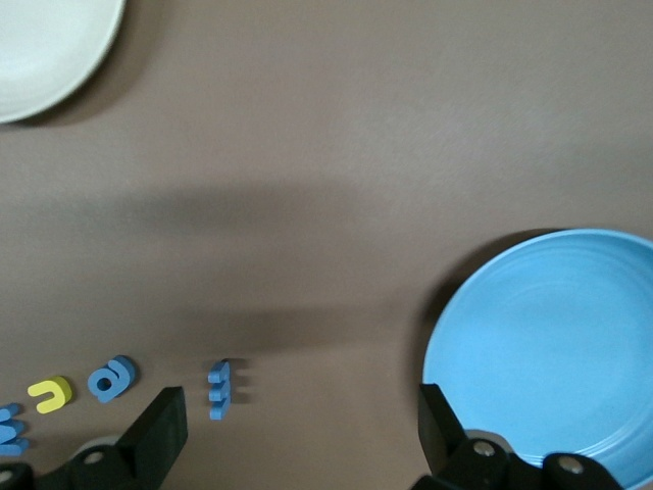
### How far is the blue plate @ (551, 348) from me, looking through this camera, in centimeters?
Approximately 28.0 centimeters.

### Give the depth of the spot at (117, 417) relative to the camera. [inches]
Approximately 11.7 inches.

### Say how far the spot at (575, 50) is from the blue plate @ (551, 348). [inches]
Approximately 7.9 inches.

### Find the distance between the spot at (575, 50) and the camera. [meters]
Approximately 0.250 meters.

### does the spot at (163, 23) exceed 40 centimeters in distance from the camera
No.

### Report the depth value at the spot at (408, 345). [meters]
Approximately 0.285 meters.

